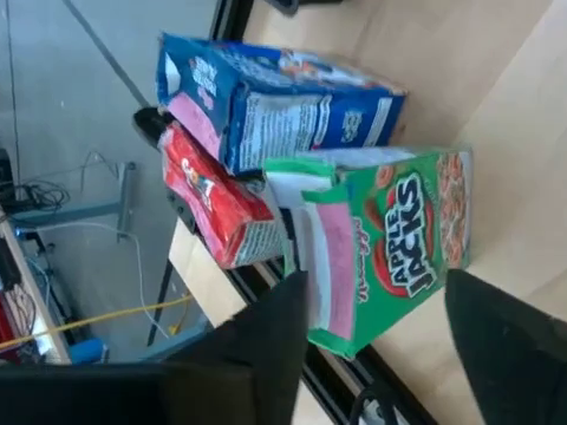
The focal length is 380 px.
how far do I still have to push forward to be even with the green cereal box at <390, 181> 0.040 m.
Where does the green cereal box at <390, 181> lie vertically with respect to the gripper's line of approach, according to the wrist camera? Up 0.020 m.
Find the gripper displacement, left-right and up-down in the camera view, that aligns it with the blue cereal box at <267, 102>. Left 0.043 m, then up 0.045 m.
Along the gripper's pointing direction, would the blue cereal box at <267, 102> lie beyond a 0.2 m advance? Yes or no? No.
How big is the sideways gap from the hand to the green cereal box at <390, 181>, and which way? Right 0.008 m.
